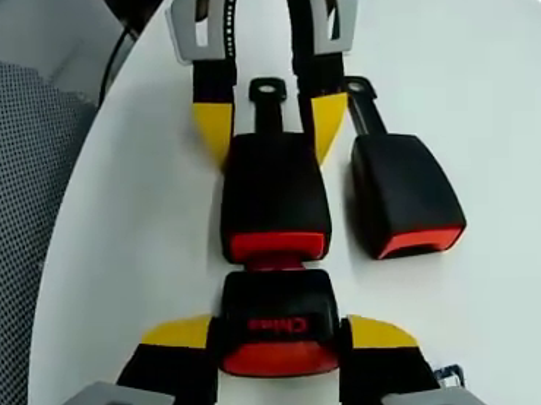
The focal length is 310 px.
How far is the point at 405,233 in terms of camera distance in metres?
0.139

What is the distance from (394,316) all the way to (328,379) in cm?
4.6

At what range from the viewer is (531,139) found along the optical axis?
217 millimetres

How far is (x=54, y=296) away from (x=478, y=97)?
0.381 metres

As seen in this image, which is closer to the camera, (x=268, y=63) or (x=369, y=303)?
(x=369, y=303)

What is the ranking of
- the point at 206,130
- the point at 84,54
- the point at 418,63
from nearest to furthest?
the point at 206,130 < the point at 84,54 < the point at 418,63

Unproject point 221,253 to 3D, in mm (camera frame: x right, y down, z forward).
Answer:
(-26, 27, 162)

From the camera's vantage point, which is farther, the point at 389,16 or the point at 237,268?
the point at 389,16

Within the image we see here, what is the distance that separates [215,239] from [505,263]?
18.2 centimetres

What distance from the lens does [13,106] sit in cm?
17.0

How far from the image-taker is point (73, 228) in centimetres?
16.5

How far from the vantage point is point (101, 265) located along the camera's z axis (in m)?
0.155

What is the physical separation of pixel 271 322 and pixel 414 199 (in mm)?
92

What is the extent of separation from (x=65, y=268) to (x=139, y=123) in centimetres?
12.0

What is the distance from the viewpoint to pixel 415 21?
1.093ft

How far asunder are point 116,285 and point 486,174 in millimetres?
258

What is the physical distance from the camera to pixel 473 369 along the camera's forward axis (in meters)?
0.124

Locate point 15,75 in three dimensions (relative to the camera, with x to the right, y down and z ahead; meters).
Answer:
(-0.207, -0.095, 0.171)

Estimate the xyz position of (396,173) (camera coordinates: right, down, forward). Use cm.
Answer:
(6.8, -1.5, 15.6)

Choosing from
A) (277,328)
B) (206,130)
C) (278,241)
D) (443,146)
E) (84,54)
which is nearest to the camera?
(277,328)

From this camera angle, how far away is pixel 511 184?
18.8 cm

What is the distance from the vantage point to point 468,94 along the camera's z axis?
0.808 feet
